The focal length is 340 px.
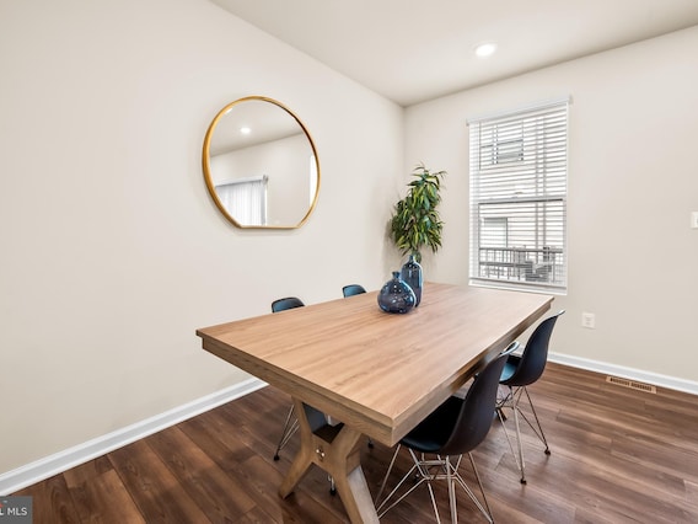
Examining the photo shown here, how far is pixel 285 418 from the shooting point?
228 centimetres

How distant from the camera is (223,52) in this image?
2381 mm

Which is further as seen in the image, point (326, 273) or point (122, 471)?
point (326, 273)

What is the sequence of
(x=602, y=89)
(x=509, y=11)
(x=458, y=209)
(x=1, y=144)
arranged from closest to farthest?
(x=1, y=144), (x=509, y=11), (x=602, y=89), (x=458, y=209)

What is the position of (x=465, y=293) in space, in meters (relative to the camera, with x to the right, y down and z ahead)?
(0.85, 0.23, 2.52)

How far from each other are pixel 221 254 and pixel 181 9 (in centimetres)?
158

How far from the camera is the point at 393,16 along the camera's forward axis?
2.46 meters

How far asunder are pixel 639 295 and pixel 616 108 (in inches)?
61.2

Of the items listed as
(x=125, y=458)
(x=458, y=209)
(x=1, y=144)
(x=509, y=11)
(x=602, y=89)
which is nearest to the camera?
(x=1, y=144)

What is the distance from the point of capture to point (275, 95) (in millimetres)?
2756

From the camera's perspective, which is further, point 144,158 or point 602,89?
point 602,89

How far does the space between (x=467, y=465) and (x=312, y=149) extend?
2575 millimetres

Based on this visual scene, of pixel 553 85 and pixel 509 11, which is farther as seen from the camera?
pixel 553 85

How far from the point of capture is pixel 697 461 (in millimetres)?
1839

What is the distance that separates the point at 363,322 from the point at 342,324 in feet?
0.36

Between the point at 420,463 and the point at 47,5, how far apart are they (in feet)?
9.50

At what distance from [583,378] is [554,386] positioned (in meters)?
0.37

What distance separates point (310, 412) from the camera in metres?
1.58

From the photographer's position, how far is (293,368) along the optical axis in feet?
3.76

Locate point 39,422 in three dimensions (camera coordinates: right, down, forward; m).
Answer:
(-1.57, 0.82, 1.70)

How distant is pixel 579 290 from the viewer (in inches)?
124

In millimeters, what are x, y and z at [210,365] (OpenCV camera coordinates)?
(-994, 747, 2434)

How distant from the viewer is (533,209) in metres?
3.37
